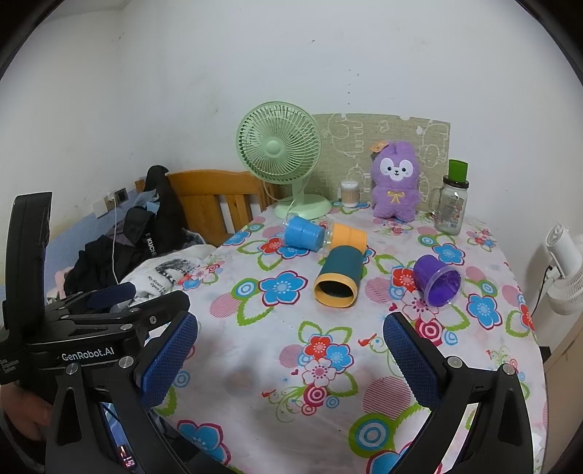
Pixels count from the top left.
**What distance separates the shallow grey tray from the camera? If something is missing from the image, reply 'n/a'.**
n/a

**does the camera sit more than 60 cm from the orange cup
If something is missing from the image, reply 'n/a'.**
No

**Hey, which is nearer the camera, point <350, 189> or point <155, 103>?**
Point <350, 189>

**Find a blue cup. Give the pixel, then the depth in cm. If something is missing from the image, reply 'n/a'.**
<304, 233>, 46.4 cm

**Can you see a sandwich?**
No

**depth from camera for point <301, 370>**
25.5 cm

